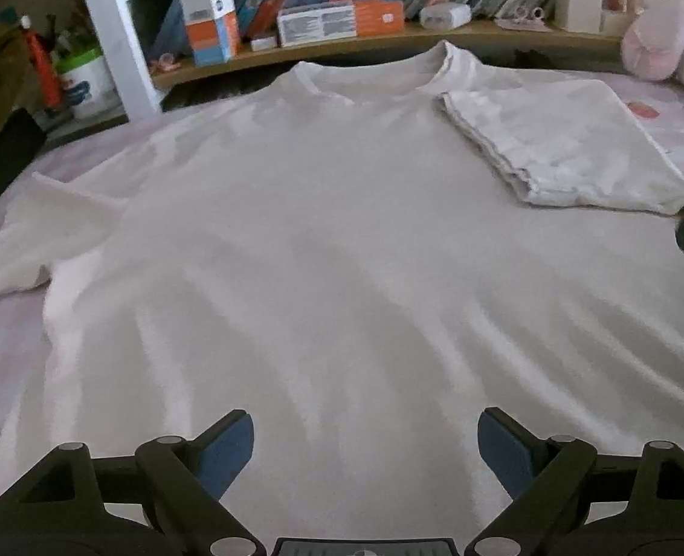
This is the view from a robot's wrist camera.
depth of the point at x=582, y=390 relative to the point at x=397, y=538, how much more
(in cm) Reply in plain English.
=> It's 3.0 cm deeper.
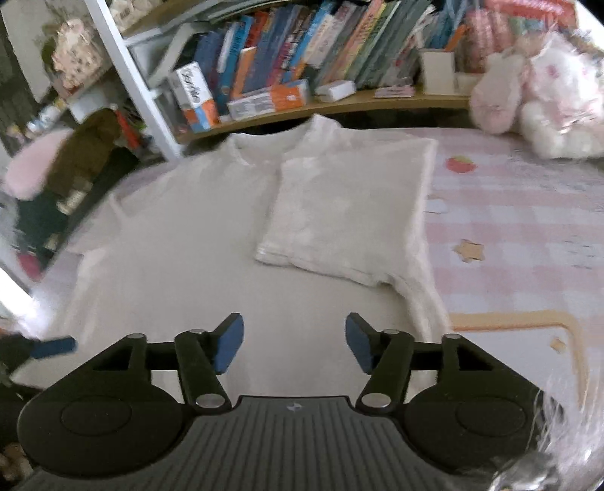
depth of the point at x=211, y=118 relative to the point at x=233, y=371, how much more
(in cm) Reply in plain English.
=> It's 31.3 cm deeper.
